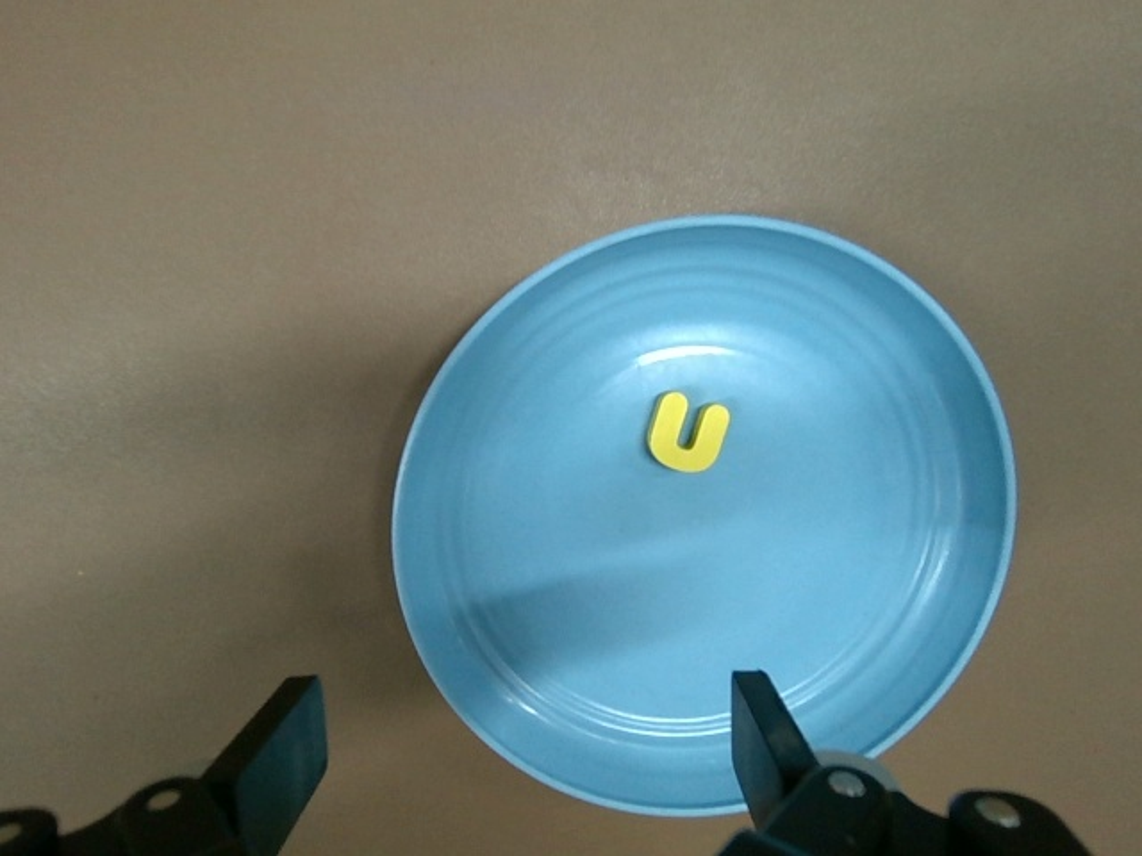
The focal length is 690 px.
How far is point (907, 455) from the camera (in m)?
0.230
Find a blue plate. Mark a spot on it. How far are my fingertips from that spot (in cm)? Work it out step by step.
Where the fingertips would meet: at (529, 682), depth ≈ 16.4 cm
Blue plate: at (537, 716), depth ≈ 23.7 cm
Forward = object depth - fingertip depth = 23.7 - 16.4 = 7.3 cm
Right of the fingertips ≈ -0.2 cm
Down from the fingertips ≈ 3.8 cm
Distance = √(forward² + right² + down²) = √(7.3² + (-0.2)² + 3.8²) = 8.2 cm
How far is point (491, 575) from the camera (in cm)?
23.1
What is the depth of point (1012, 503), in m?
0.216
